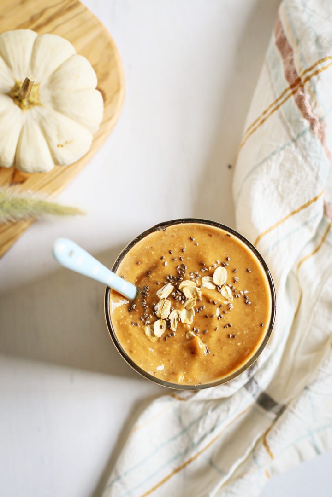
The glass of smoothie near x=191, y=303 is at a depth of 292 millimeters.
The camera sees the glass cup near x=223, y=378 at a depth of 296 millimeters.
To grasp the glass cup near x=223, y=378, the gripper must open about 90 millimeters.
